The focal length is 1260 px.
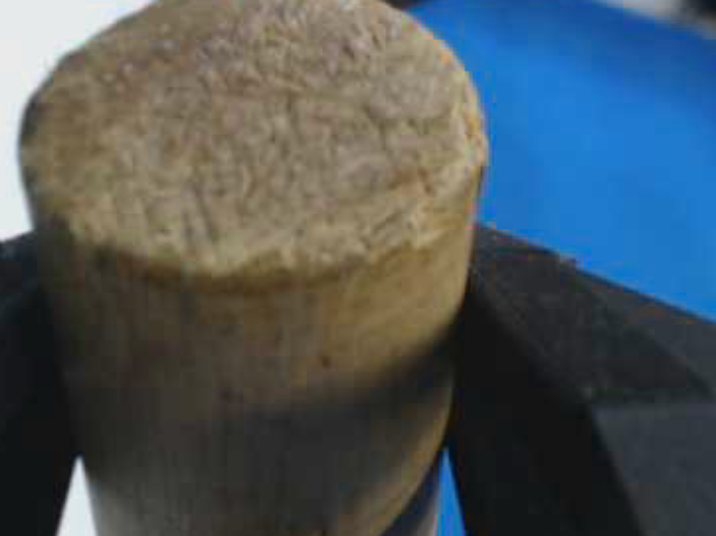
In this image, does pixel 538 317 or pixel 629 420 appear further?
pixel 538 317

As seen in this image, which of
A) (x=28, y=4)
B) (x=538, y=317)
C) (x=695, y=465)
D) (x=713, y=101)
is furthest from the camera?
(x=713, y=101)

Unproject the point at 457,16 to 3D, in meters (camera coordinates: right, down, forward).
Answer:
(0.054, -0.135, 0.676)

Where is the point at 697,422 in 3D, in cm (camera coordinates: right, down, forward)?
(2.4, 1.1, 9.3)

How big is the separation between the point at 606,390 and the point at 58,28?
487 millimetres

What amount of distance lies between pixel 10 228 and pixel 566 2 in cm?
39.0

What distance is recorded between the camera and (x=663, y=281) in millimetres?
578

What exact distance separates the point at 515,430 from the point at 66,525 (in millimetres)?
291

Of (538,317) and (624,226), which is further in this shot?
(624,226)

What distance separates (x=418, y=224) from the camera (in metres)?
0.100

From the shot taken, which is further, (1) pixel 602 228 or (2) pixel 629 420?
(1) pixel 602 228

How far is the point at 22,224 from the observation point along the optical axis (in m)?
0.460

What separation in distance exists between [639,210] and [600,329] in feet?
1.676

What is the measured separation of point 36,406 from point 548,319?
0.055 metres

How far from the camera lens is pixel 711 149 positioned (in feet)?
2.194

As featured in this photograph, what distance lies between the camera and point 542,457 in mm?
107

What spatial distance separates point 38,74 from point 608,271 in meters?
0.263

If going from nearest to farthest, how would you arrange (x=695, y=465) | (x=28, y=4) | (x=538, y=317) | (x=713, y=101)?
(x=695, y=465) < (x=538, y=317) < (x=28, y=4) < (x=713, y=101)

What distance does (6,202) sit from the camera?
0.465 metres

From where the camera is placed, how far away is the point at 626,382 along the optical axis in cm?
10.1

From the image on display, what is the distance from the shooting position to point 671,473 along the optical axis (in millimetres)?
89

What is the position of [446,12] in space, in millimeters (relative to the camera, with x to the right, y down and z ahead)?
(47, -137, 676)

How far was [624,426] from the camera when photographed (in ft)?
0.306
